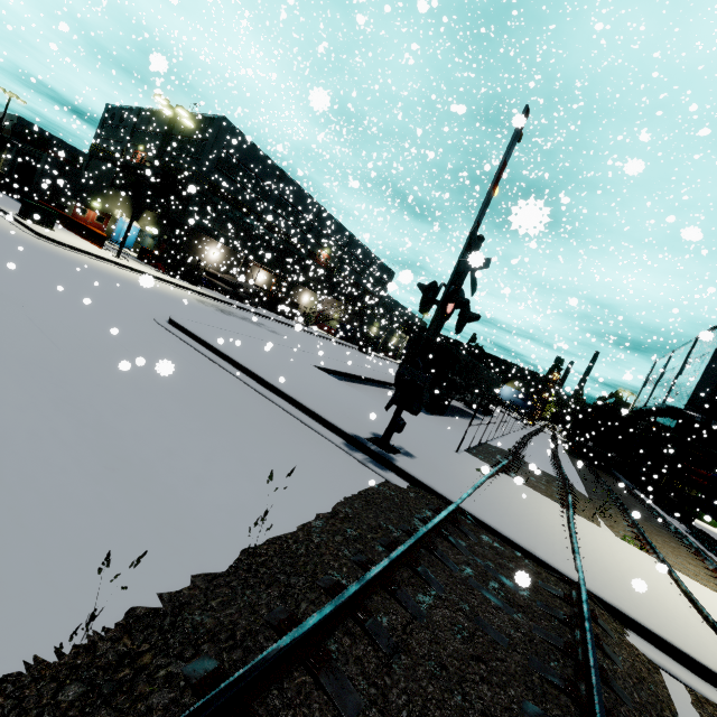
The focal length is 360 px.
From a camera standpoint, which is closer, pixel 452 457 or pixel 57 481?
pixel 57 481

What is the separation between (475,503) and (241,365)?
677cm

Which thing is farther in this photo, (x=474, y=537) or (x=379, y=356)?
(x=379, y=356)

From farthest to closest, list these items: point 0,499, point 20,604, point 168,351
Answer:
point 168,351, point 0,499, point 20,604

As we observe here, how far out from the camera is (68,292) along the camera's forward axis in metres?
10.3

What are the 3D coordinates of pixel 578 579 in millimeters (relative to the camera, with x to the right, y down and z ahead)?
(3492, 3510, 5688)

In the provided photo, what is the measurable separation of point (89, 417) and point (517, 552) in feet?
22.3

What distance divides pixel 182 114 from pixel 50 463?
26.4 meters

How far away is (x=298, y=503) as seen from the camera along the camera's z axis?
480cm

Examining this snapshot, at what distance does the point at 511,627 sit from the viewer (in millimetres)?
4047

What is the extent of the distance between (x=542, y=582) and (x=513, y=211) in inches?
233

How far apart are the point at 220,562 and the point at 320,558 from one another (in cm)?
105

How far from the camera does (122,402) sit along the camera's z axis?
5.38m

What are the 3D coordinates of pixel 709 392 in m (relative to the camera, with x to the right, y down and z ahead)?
(26.60, 2.59, 27.16)

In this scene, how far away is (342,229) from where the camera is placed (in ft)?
170

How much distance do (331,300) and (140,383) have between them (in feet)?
159

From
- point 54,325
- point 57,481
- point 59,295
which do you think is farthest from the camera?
point 59,295

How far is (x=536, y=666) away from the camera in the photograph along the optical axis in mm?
3598

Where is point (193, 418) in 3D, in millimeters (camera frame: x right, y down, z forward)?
(-2733, 991, 5930)

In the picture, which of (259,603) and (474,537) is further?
(474,537)

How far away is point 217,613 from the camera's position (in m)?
2.71

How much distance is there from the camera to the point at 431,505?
634 cm

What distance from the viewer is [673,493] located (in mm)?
21469
